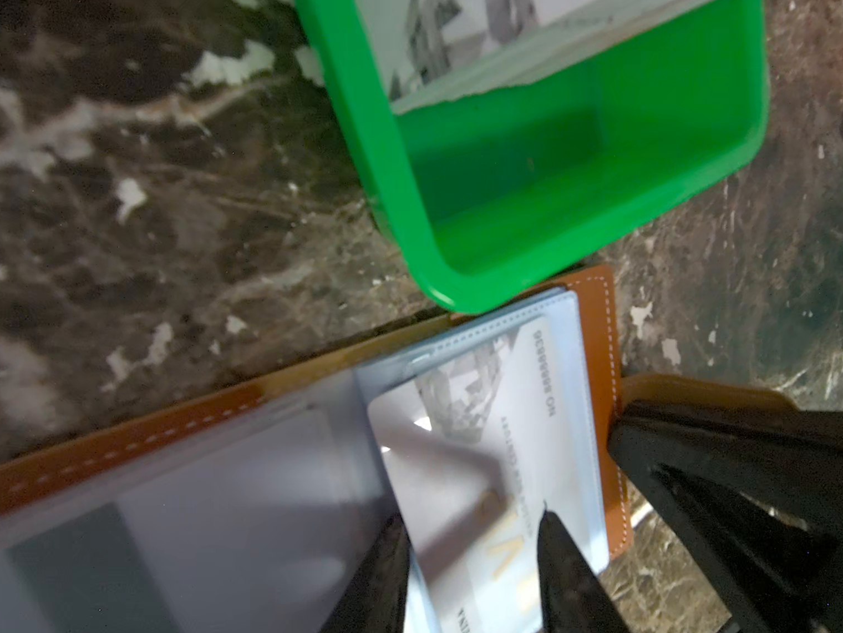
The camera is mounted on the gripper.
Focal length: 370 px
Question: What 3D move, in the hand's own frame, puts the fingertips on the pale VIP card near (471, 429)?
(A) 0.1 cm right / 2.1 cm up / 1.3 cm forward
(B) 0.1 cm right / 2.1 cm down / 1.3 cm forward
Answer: A

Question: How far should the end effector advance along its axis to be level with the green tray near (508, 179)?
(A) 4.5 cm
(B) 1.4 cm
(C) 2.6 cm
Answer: A

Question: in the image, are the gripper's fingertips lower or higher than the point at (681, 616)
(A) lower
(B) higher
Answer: B

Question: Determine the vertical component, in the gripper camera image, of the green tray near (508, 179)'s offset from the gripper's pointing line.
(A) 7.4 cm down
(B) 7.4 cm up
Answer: B

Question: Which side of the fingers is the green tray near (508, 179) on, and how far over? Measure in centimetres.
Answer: 1.2 cm right

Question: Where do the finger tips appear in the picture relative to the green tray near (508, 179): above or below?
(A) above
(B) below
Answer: B

